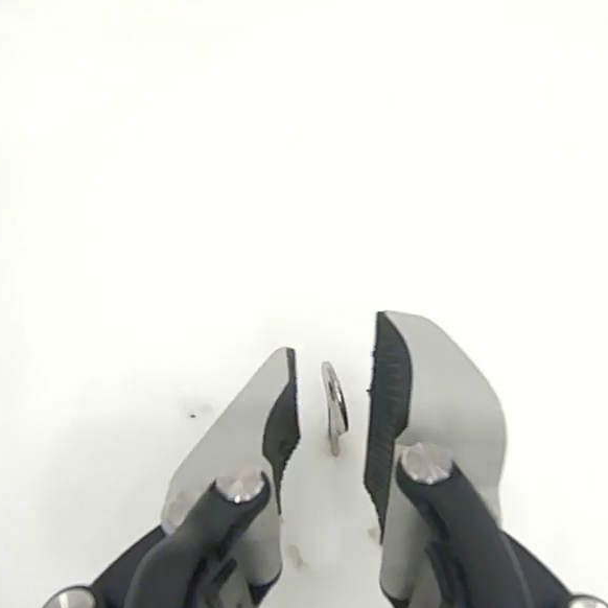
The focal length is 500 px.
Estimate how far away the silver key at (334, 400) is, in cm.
14.7
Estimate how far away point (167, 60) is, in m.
0.16
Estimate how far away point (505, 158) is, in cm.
16.3
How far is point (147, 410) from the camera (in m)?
0.14
